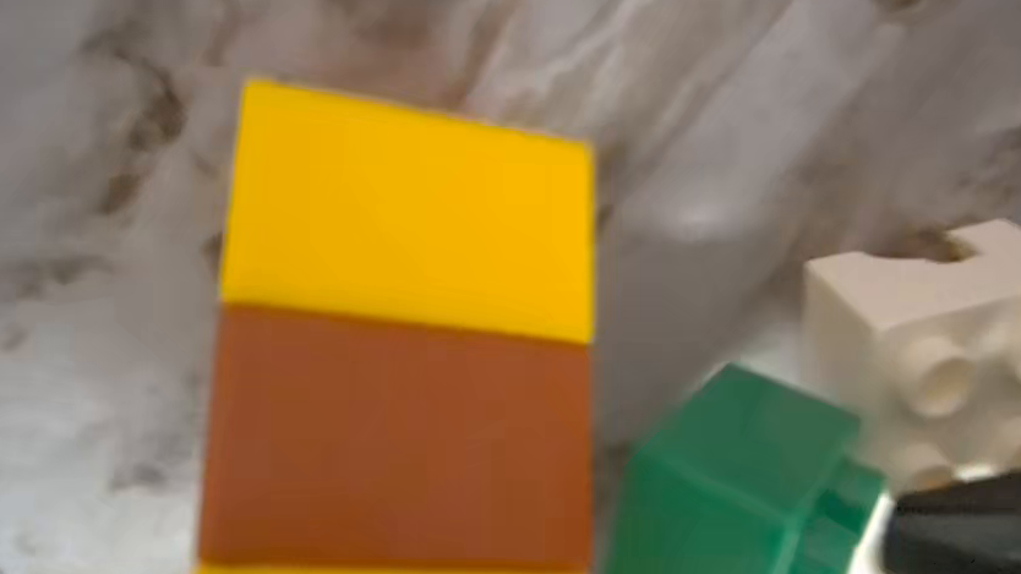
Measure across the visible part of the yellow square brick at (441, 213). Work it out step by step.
Physical size ≈ 3.1 cm
Opposite edges: (233, 190), (593, 231)
Apparent size = √((593 - 233)² + (231 - 190)²) = 362 px
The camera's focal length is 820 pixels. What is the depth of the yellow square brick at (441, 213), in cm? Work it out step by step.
Depth = focal length · physical size / apparent size = 820 · 3.1 / 362 = 7.0 cm
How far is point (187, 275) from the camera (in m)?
0.101
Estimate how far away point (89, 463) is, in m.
0.110
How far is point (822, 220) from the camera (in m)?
0.116
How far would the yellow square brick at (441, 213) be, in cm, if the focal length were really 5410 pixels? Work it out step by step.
Depth = focal length · physical size / apparent size = 5410 · 3.1 / 362 = 46.3 cm
